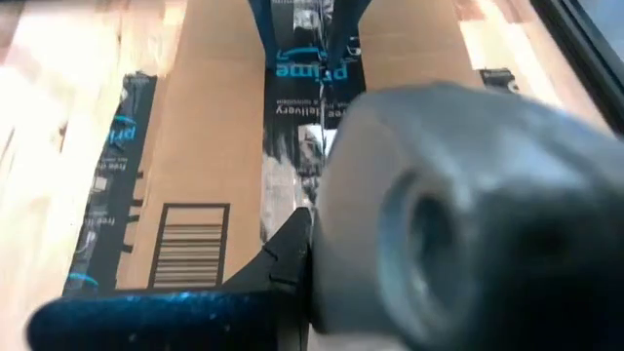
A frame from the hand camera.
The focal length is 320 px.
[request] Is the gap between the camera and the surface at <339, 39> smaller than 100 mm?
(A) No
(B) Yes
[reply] (A) No
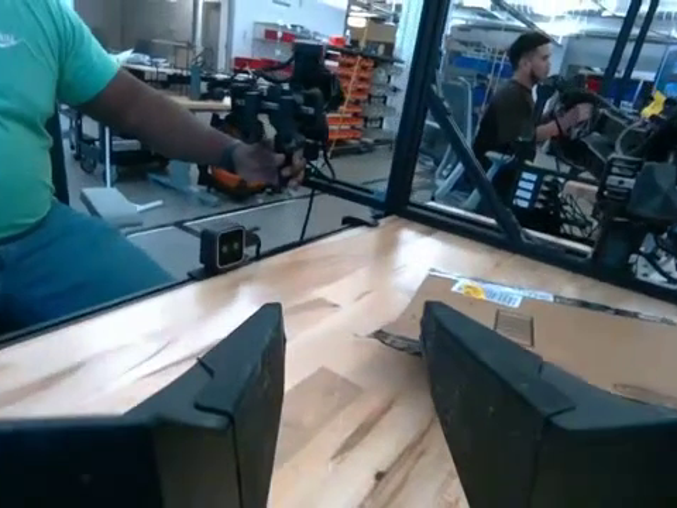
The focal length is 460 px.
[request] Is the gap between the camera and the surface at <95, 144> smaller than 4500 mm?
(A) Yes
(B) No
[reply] (A) Yes
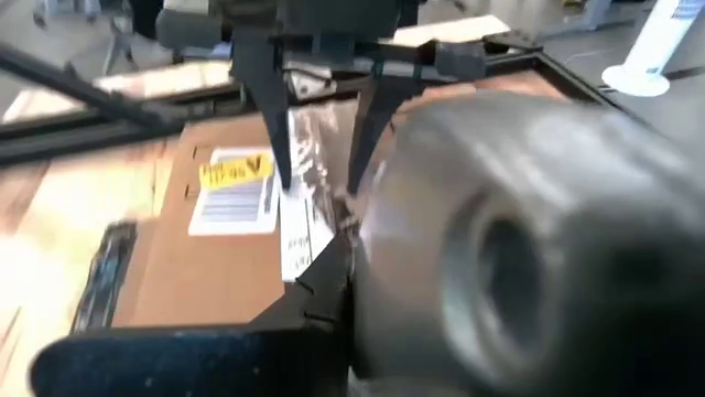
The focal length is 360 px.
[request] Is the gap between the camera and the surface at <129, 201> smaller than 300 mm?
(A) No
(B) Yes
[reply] (A) No
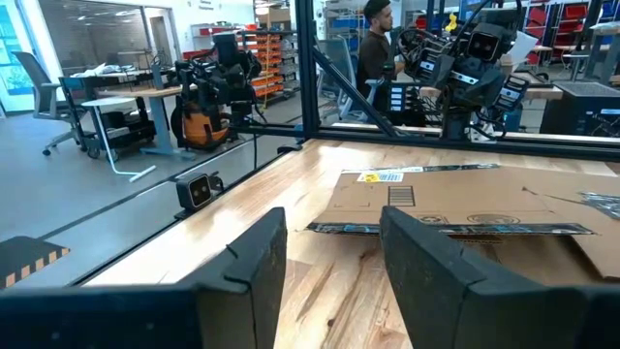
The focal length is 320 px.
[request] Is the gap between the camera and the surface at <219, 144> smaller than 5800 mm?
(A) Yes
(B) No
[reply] (A) Yes
